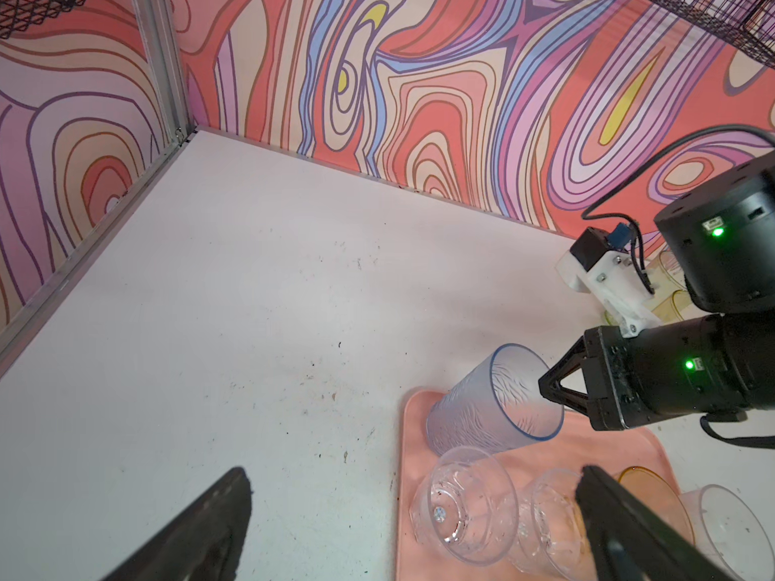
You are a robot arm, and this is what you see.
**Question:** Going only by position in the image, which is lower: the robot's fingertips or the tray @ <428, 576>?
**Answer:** The tray @ <428, 576> is lower in the image.

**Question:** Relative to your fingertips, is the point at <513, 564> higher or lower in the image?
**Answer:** In the image, the point at <513, 564> appears lower than the fingertips.

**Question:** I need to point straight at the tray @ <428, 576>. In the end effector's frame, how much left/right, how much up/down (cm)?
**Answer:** To center the tray @ <428, 576> on the tool axis, the gripper moves 1.5cm right and 27.8cm down.

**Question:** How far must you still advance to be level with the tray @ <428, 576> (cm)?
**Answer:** The tray @ <428, 576> lies ahead of the gripper tips, along the gripper axis, by 11.1cm.

